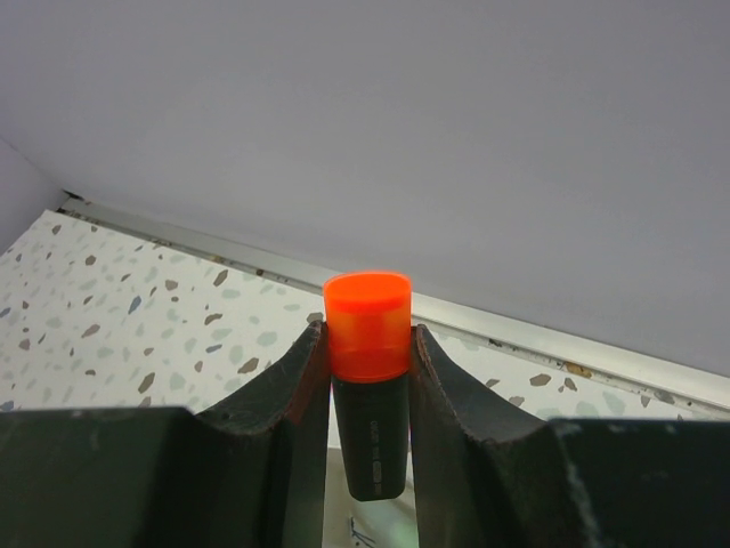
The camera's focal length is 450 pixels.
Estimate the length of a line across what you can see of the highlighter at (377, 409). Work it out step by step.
Actual span: about 7.8 cm
Edges: (365, 271), (385, 498)
Span in the image = sqrt((385 - 365)^2 + (498 - 271)^2) = 228 px
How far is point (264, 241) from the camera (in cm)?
47.3
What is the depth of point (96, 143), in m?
0.468
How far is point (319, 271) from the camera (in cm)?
43.6
